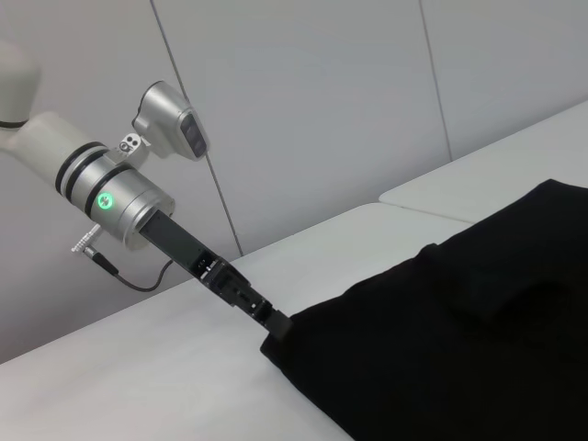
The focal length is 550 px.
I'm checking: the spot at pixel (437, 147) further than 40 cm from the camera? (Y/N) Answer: Y.
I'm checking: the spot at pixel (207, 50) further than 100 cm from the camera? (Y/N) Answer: N.
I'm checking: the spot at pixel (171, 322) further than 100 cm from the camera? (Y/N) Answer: N.
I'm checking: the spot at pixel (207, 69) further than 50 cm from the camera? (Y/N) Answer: Y.
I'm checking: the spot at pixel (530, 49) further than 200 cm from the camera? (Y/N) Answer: N.
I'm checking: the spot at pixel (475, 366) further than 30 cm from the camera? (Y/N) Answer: Y.
